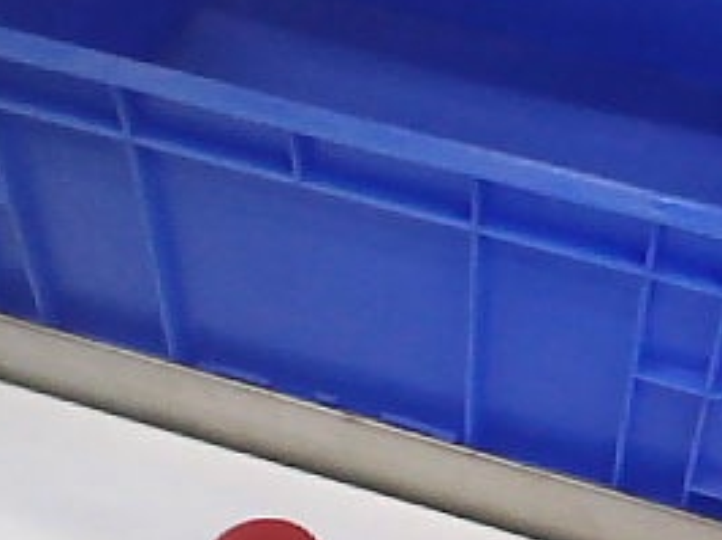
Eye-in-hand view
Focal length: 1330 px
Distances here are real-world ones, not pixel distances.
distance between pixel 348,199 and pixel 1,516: 8.0 in
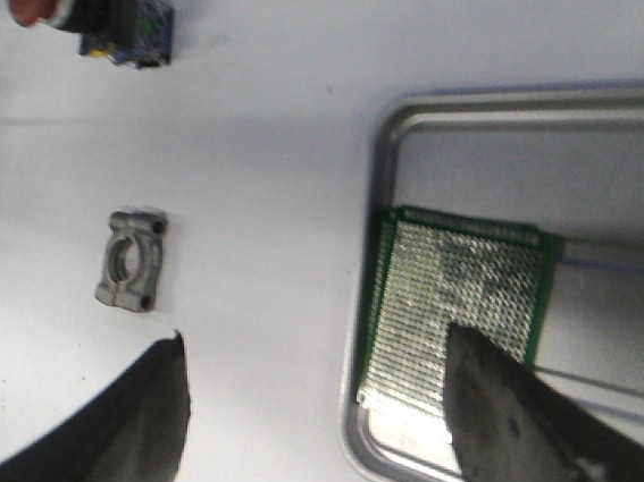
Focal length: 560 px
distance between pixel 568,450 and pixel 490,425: 0.8 in
